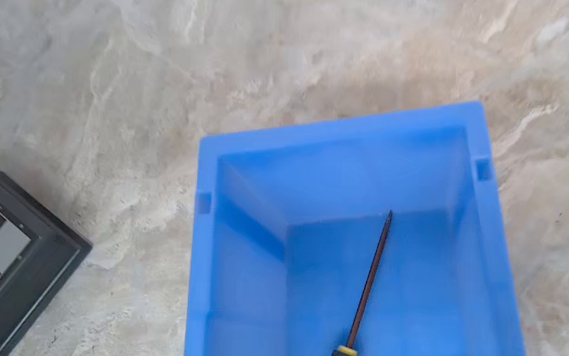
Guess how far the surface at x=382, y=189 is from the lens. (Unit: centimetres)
Estimated at 25.9 centimetres.
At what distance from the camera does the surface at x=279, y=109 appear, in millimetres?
I'd say 374 millimetres.
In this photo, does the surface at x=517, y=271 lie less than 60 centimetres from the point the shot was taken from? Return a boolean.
True
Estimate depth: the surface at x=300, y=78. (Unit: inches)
About 14.9 inches.
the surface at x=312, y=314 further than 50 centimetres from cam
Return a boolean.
False
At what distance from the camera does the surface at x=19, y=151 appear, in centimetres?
The camera is 45.6 centimetres from the surface at x=19, y=151.
